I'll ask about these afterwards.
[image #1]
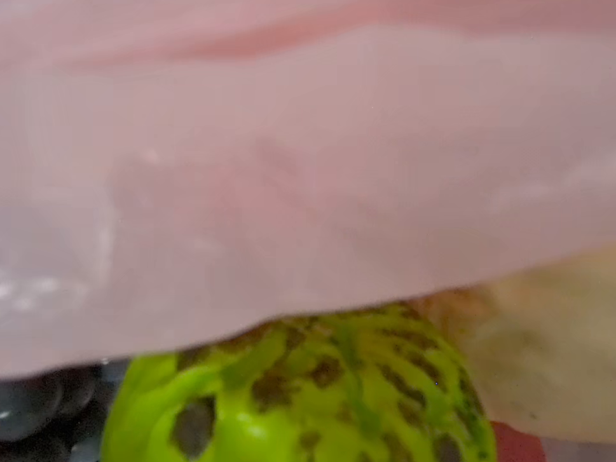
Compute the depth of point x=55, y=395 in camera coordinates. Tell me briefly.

Looks like 3.7 inches.

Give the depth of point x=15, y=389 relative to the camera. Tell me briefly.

The depth is 3.4 inches.

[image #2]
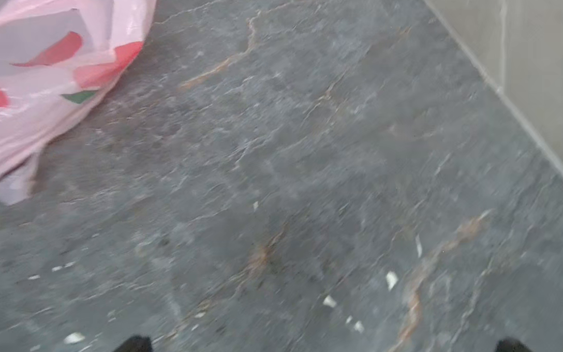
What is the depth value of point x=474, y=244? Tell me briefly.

Point x=474, y=244 sits about 10.0 inches away.

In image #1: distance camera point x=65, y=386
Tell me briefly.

Estimated at 3.9 inches.

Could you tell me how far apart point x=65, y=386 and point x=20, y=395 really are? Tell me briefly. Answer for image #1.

~0.5 inches

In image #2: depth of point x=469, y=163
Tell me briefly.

Roughly 11.3 inches.

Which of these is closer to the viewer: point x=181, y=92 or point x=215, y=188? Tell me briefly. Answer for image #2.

Going with point x=215, y=188.

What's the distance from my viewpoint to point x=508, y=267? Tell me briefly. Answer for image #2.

Close to 9.7 inches.

